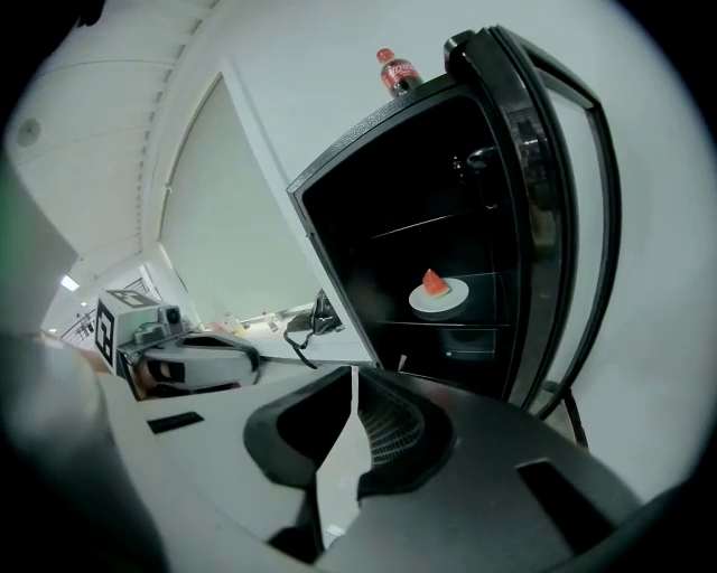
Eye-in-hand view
Less than 20 inches from the camera: is that where point (341,344) is?
nope
Depth comparison between the plate located at (439,296) and point (258,323): which is farther?
point (258,323)
Work out how far point (332,301) is from the camera's viewpoint. Report lengths in inches. Leave out the unit.
37.0
What distance is point (267,178) from the camera at (inches)? Leave out the unit.
27.7
How far apart, point to point, are the plate located at (439,296) and point (267,178) (inches)? Leave out the unit.
36.0
I want to know how far point (278,368) is from the camera. Report lengths in inches. Leave out the unit.
61.5
